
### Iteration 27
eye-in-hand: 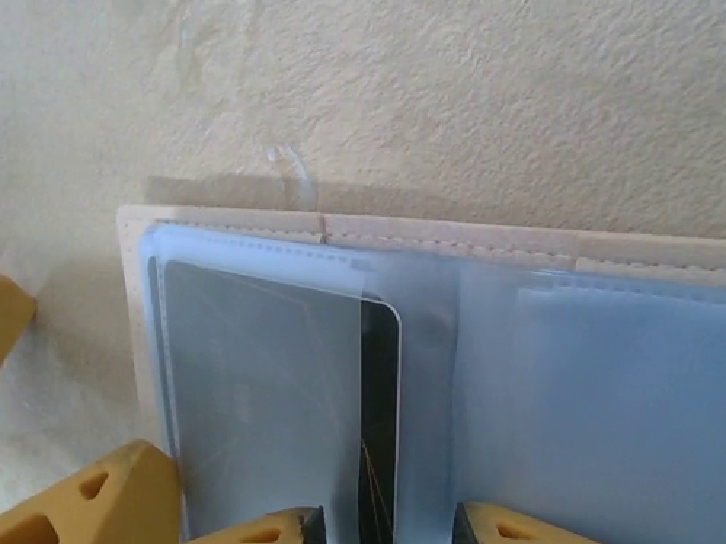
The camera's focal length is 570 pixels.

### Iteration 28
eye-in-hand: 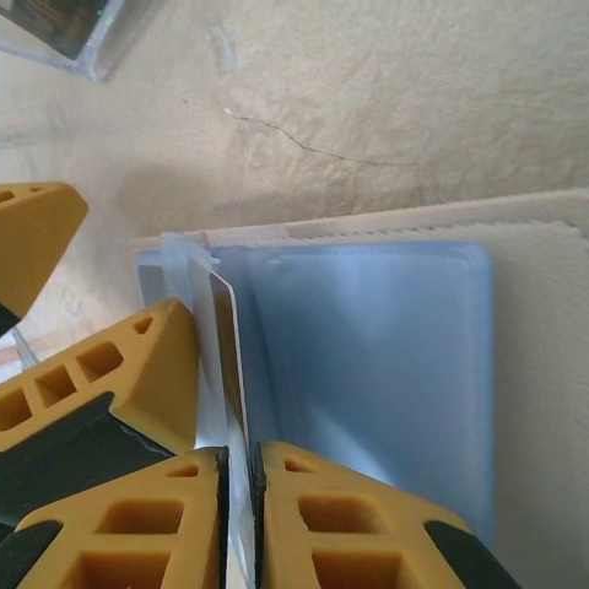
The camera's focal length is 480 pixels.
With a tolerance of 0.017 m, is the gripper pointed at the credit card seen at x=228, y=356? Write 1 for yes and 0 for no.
1

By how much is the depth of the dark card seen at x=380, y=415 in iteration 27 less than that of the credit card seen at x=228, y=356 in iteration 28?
0.030 m

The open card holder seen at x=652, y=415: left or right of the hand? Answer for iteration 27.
right

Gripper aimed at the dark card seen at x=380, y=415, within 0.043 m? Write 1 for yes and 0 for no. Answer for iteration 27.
1

